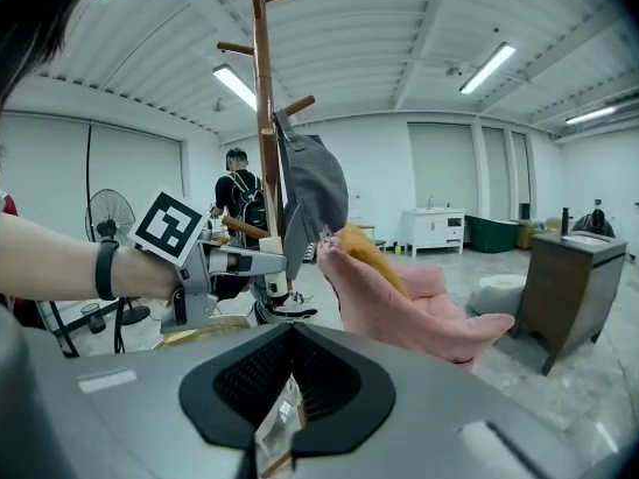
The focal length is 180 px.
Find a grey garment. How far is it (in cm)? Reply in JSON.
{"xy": [316, 208], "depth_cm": 26.6}
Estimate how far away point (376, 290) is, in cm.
40.2
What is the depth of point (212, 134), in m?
3.363
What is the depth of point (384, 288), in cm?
40.3
